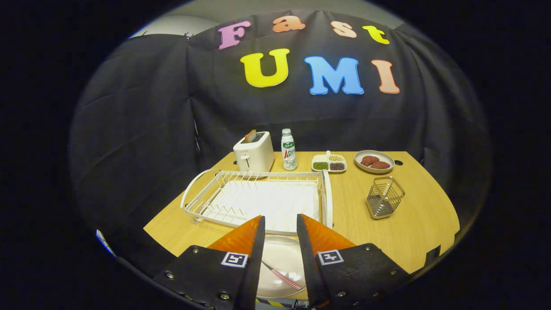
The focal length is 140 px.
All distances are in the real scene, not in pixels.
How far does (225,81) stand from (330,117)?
0.729 m

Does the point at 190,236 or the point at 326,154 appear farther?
the point at 326,154

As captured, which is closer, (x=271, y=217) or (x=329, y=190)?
(x=329, y=190)

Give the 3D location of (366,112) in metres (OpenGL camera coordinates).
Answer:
(0.558, 0.308, -0.737)

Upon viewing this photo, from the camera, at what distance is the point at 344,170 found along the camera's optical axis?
1.710 feet

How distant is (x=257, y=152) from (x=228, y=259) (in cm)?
48.1

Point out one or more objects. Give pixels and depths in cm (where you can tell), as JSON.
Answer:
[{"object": "small tray", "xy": [332, 162], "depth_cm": 59.5}, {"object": "rack", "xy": [259, 197], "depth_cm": 45.1}, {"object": "bottle", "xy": [289, 150], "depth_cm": 56.8}, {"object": "plate", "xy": [282, 261], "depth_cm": 21.5}, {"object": "toaster", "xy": [254, 153], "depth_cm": 52.7}, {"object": "wire basket", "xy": [385, 197]}]

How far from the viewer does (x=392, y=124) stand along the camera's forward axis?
704 mm

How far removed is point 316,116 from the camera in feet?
2.675

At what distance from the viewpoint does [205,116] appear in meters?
0.917

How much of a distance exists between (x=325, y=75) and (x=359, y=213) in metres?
0.832

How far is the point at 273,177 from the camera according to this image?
0.563 meters

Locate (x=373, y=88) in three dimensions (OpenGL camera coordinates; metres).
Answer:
(0.610, 0.493, -0.663)

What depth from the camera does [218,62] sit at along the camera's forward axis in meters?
0.751

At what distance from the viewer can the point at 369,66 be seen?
0.608m

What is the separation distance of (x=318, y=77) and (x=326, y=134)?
0.405 m

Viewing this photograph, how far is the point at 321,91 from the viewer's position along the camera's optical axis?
750 millimetres

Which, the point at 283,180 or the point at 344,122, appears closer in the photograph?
the point at 283,180
